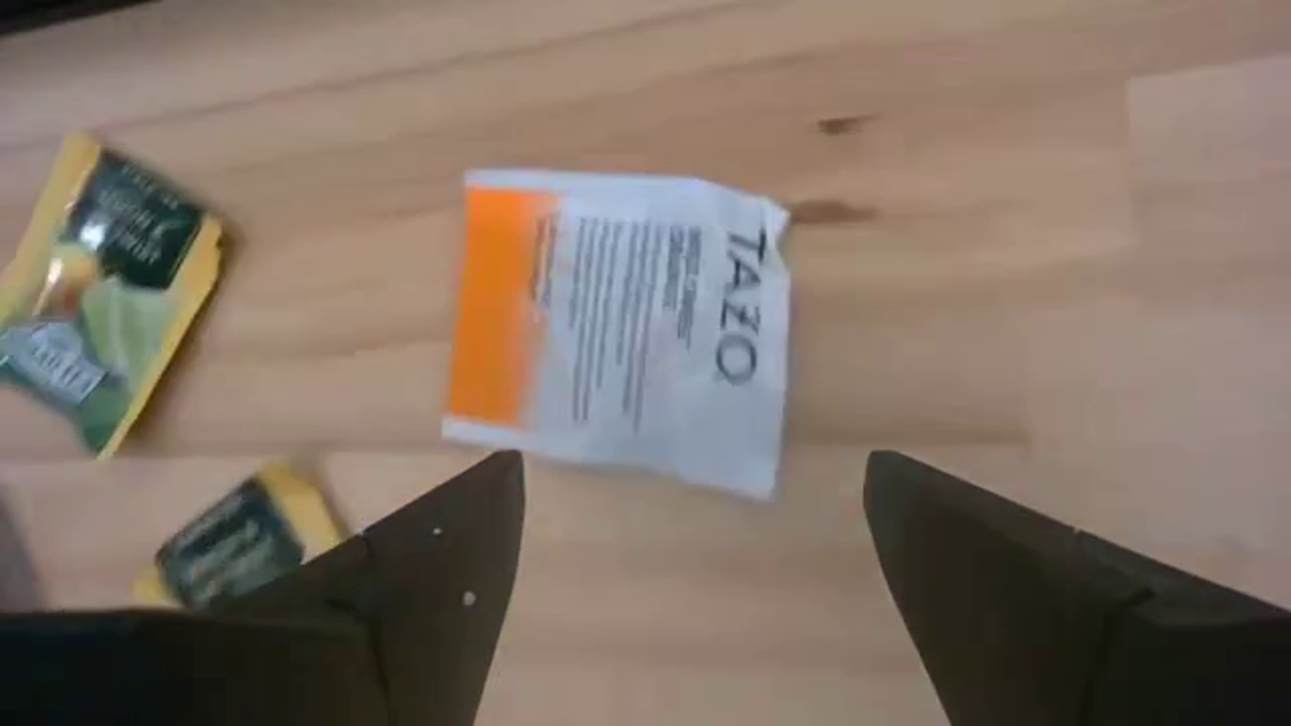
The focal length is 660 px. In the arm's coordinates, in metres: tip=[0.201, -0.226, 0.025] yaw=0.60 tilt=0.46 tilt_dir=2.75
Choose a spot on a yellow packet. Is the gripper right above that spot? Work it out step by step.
Yellow packet: at (113, 269)
Spot straight below the gripper: (734, 455)
Offset right in the picture ≈ -0.173 m
Offset up in the picture ≈ 0.048 m
Picture right, in the arm's axes = (cos(yaw), sin(yaw)) = (cos(0.60), sin(0.60)) = (0.825, 0.565)
Picture up, in the arm's axes = (-sin(yaw), cos(yaw)) = (-0.565, 0.825)
Move = offset right × picture right + offset up × picture up = -0.173 × (0.825, 0.565) + 0.048 × (-0.565, 0.825) = (-0.170, -0.058) m
Target = tip + move = (0.201, -0.226) + (-0.170, -0.058) = (0.031, -0.284) m
Distance to move = √((-0.170)² + (-0.058)²) = 0.180 m
Lined up (within 0.02 m)? 0.180 ≥ 0.02, so no
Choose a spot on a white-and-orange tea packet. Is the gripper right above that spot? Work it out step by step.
White-and-orange tea packet: at (620, 339)
Spot straight below the gripper: (734, 455)
Offset right in the picture ≈ -0.027 m
Offset up in the picture ≈ 0.027 m
Picture right, in the arm's axes = (cos(yaw), sin(yaw)) = (cos(0.60), sin(0.60)) = (0.825, 0.565)
Picture up, in the arm's axes = (-sin(yaw), cos(yaw)) = (-0.565, 0.825)
Move = offset right × picture right + offset up × picture up = -0.027 × (0.825, 0.565) + 0.027 × (-0.565, 0.825) = (-0.038, 0.007) m
Target = tip + move = (0.201, -0.226) + (-0.038, 0.007) = (0.163, -0.219) m
Distance to move = √((-0.038)² + 0.007²) = 0.039 m
Lined up (within 0.02 m)? 0.039 ≥ 0.02, so no
